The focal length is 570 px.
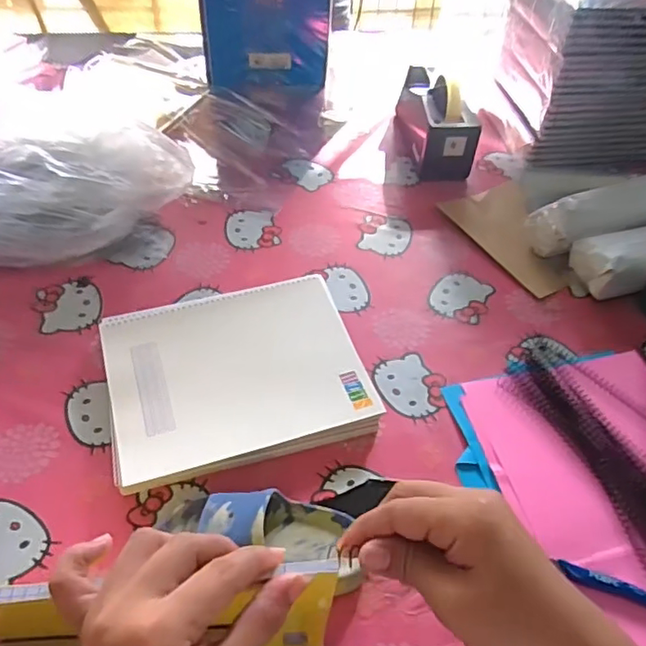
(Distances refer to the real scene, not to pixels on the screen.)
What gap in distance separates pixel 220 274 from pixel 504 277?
14.18 inches

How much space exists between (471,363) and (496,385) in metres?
0.04

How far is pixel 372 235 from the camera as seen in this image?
77.6cm

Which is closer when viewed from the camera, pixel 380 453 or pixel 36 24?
pixel 380 453

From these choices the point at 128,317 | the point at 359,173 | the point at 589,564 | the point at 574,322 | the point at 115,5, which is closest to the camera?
the point at 589,564

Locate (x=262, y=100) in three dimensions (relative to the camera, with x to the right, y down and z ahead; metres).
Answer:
(-0.108, -0.396, 1.015)

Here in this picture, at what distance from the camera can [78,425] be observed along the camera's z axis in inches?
22.33

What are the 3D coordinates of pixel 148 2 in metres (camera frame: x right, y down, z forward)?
(-0.499, -0.917, 1.633)

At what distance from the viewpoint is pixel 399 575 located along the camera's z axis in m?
0.28

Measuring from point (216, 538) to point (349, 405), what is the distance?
0.937 ft

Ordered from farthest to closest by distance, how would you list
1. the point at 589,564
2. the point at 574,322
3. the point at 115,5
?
the point at 115,5
the point at 574,322
the point at 589,564

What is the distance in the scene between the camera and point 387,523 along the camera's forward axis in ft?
0.95

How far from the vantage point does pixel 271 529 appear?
494mm

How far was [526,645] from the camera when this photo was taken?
259 millimetres

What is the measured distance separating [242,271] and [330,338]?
0.17m

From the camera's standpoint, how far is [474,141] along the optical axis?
81.6 cm

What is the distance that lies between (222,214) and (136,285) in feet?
0.54

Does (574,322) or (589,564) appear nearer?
(589,564)

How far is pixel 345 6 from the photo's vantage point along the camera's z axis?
1.26 meters

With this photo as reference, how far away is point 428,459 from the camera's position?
55.8 cm

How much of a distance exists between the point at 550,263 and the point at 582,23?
0.30 metres

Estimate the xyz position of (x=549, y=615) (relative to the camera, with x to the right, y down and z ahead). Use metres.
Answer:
(0.102, 0.131, 0.256)

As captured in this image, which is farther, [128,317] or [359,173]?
[359,173]
